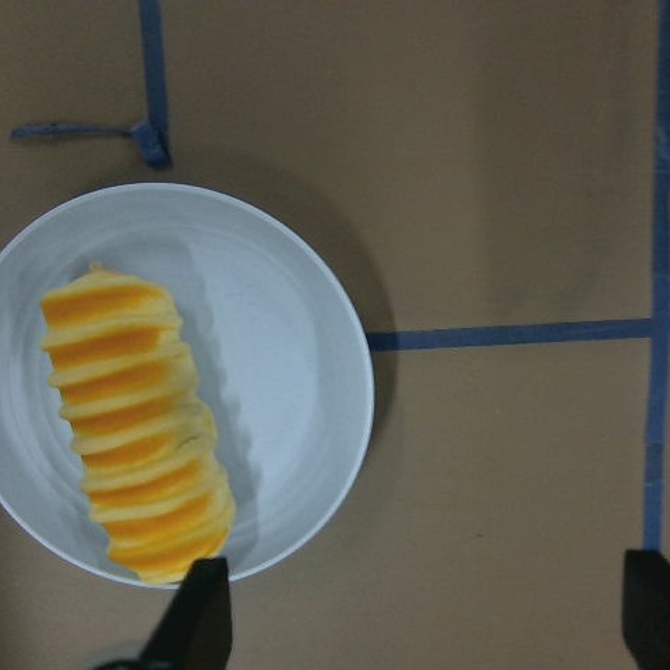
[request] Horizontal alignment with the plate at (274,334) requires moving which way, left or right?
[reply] left
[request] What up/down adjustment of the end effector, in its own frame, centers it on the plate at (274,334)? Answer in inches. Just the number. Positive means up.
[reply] 1.5
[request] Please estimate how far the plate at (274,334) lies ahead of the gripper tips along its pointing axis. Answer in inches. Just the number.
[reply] 6.8
